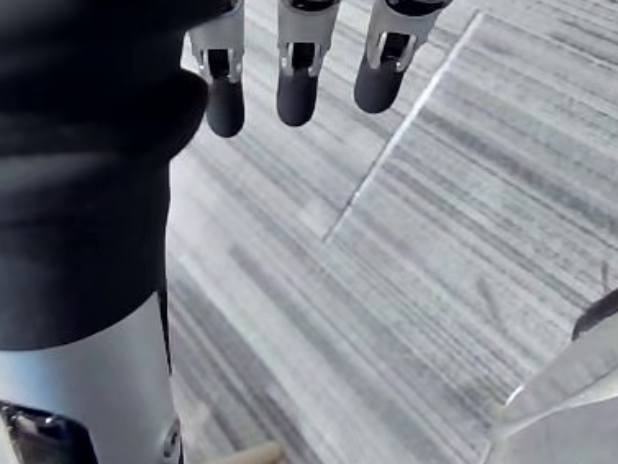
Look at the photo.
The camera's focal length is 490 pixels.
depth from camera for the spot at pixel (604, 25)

478 mm

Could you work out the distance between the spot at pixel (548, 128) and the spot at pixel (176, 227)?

559 mm

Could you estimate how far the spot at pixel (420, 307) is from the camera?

568 mm

